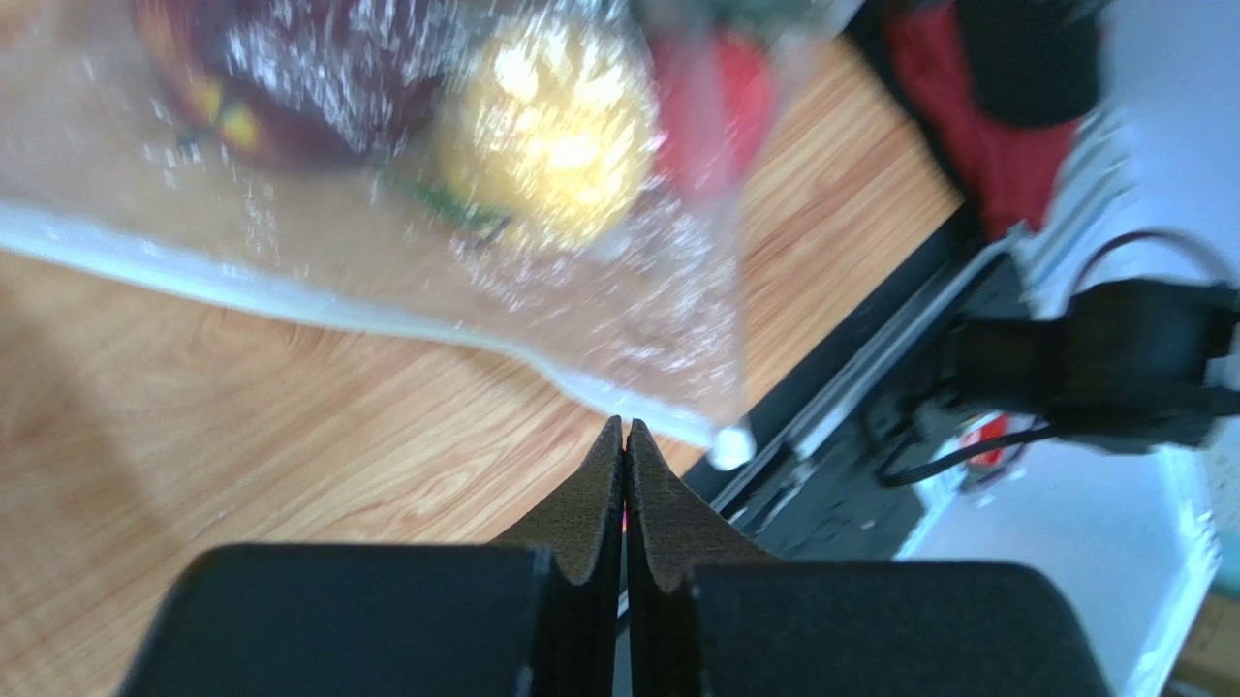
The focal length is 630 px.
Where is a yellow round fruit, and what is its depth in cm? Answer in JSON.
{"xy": [544, 136], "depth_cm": 21.4}
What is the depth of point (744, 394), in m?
0.33
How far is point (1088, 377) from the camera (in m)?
0.32
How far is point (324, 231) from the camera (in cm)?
22.2
